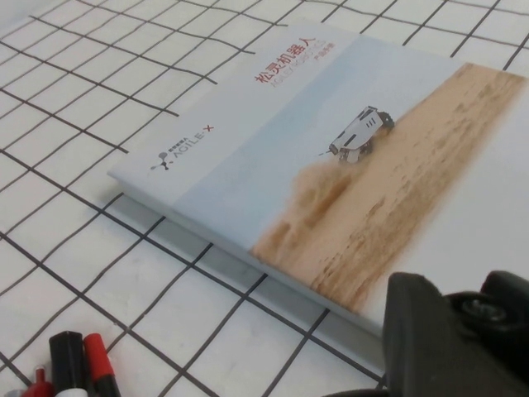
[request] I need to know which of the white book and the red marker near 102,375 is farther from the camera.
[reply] white book
